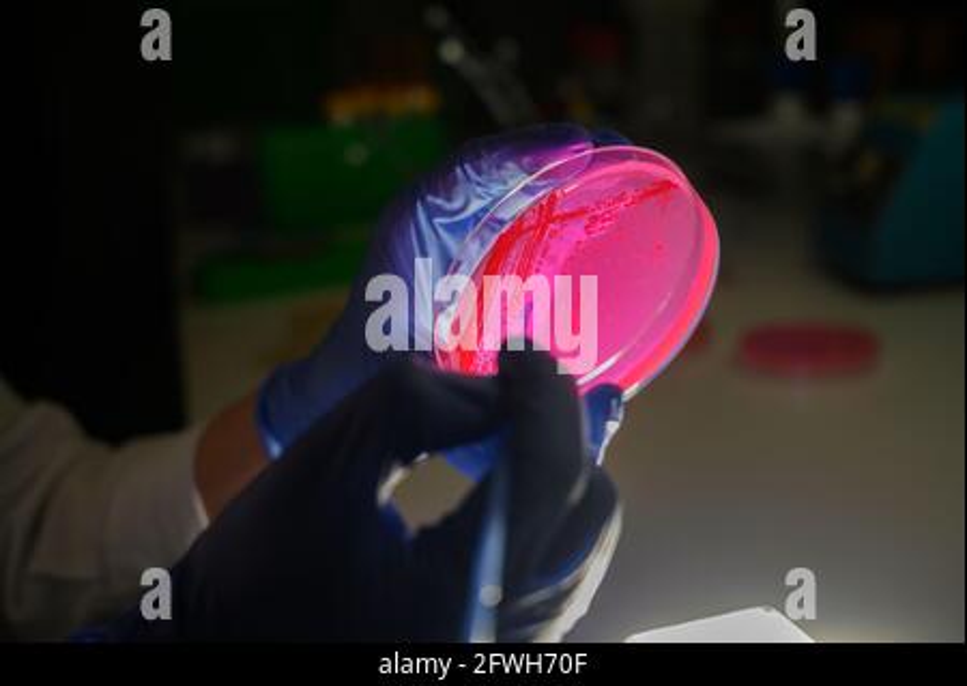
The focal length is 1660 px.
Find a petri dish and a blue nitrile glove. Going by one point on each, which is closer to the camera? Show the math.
Petri dish: at (585, 269), depth ≈ 53.0 cm
Blue nitrile glove: at (362, 540), depth ≈ 44.0 cm
Compare the depths: 44.0 < 53.0
Closer: blue nitrile glove
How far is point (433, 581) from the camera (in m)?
0.43
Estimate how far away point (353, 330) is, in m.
0.54
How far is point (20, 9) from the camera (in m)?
0.74
